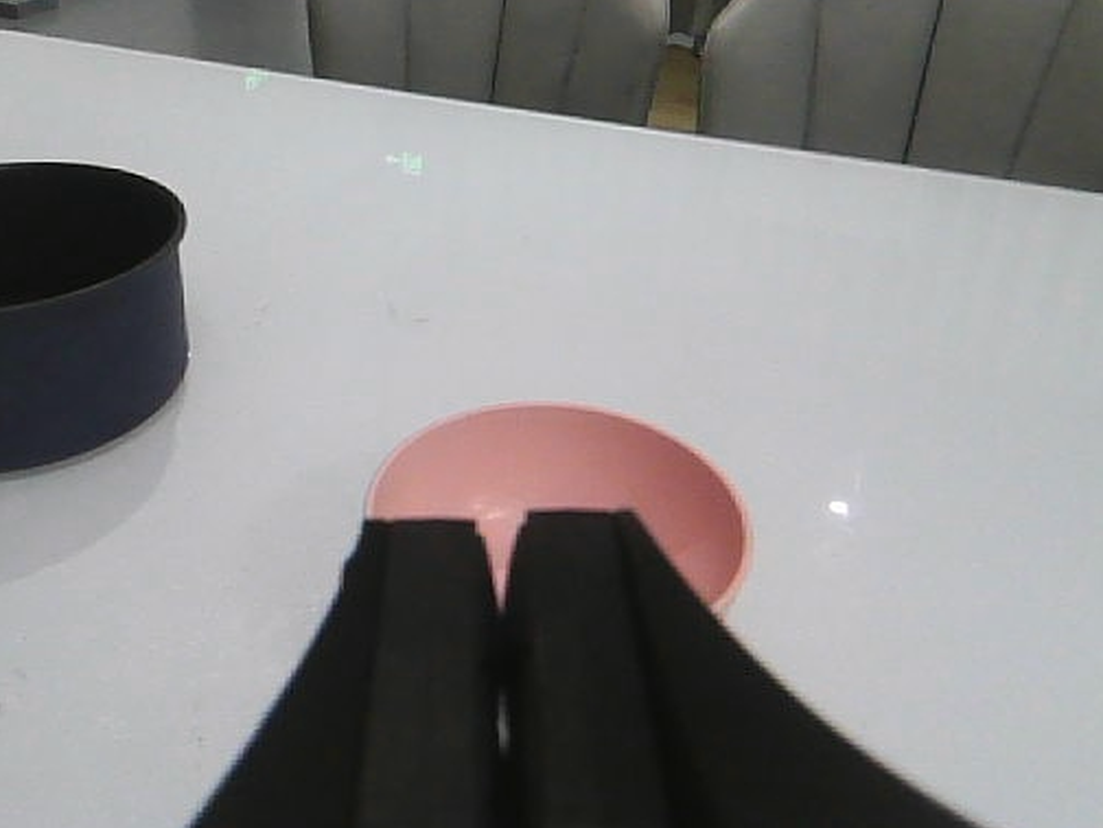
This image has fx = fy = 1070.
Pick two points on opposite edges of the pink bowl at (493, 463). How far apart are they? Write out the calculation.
Physical span ≈ 13.2 cm
Edge pixels: (371, 486), (744, 513)
Apparent span = √((744 - 371)² + (513 - 486)²) = 374 px
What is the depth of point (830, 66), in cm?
126.6
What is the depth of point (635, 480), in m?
0.431
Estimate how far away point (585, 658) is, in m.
0.091
